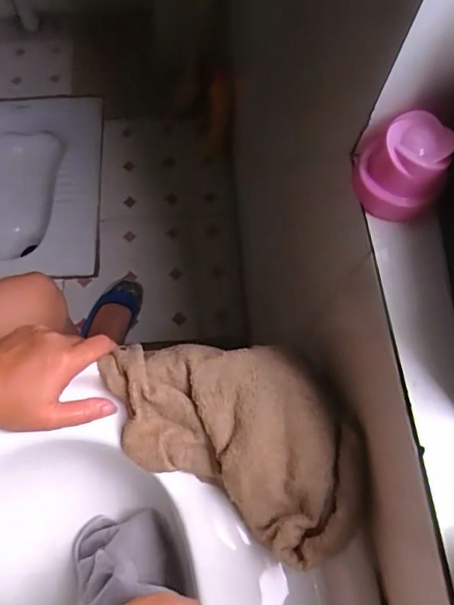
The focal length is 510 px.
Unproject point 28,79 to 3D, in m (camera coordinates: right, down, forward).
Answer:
(-0.531, -0.594, 1.278)

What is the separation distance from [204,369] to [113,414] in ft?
0.316

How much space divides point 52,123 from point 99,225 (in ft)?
1.199

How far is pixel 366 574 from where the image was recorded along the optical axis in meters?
0.399

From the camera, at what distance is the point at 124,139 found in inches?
49.23

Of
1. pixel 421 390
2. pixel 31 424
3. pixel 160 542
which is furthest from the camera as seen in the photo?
pixel 160 542

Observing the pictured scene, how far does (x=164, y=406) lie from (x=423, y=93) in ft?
0.986

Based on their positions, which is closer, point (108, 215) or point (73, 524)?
point (73, 524)

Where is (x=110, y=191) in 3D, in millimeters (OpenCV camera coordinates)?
(-282, -268, 1195)

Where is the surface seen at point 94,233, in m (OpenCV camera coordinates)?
(-0.310, -0.162, 1.167)

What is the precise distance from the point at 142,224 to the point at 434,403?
94.8cm

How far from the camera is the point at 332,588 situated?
415mm

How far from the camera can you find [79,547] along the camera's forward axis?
0.512 meters

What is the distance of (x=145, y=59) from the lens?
140.3 centimetres

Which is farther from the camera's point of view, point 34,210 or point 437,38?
point 34,210

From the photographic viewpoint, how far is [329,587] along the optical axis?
0.416m

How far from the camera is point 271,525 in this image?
41.1cm

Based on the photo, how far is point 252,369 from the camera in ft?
1.383

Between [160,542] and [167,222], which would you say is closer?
[160,542]

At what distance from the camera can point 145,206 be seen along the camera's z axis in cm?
119.5

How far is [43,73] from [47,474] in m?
1.153

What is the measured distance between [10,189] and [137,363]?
41.32 inches

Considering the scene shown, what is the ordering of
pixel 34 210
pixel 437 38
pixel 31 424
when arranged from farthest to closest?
1. pixel 34 210
2. pixel 31 424
3. pixel 437 38
